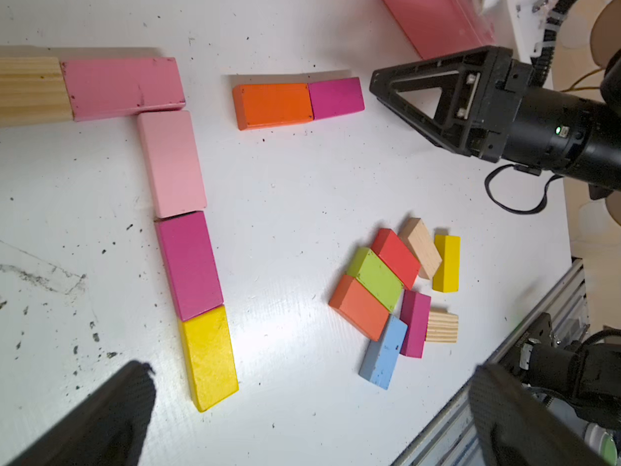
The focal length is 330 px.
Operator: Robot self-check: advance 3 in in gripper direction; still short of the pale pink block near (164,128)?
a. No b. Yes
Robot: b.
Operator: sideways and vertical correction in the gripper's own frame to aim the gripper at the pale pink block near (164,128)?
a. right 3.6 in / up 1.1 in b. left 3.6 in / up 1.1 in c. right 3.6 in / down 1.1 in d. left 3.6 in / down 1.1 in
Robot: b.
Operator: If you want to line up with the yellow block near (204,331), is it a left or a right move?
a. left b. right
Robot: a.
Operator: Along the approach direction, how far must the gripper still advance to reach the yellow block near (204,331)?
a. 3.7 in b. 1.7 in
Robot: a.
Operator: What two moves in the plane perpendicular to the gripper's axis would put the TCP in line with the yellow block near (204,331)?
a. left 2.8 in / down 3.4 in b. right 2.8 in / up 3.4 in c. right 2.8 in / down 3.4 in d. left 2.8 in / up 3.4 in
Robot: a.
